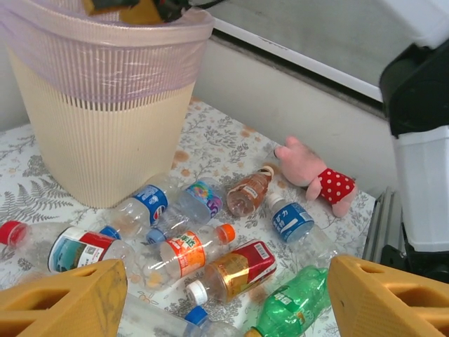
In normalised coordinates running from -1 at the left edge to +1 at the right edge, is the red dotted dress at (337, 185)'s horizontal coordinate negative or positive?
positive
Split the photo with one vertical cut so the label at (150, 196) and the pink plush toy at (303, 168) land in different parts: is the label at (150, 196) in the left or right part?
left
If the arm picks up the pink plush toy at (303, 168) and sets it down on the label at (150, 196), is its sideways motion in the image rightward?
no
